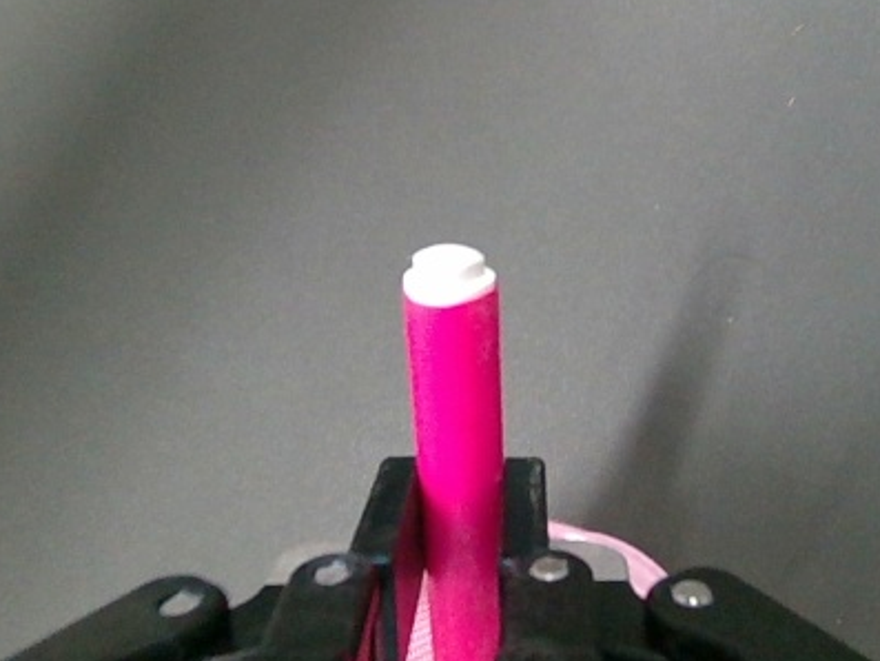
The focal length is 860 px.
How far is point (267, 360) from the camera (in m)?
0.29
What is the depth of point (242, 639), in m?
0.11
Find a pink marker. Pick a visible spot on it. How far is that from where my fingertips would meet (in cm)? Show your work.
Where the fingertips would meet: pixel (465, 547), depth ~ 16.4 cm
Pink marker: pixel (451, 285), depth ~ 13.6 cm
Forward = object depth - fingertip depth = 13.6 - 16.4 = -2.8 cm
Right of the fingertips ~ 0.0 cm
Down from the fingertips ~ -5.2 cm
Distance = sqrt(forward**2 + right**2 + down**2) = sqrt((-2.8)**2 + 0.0**2 + (-5.2)**2) = 5.9 cm
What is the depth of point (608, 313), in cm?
27.8
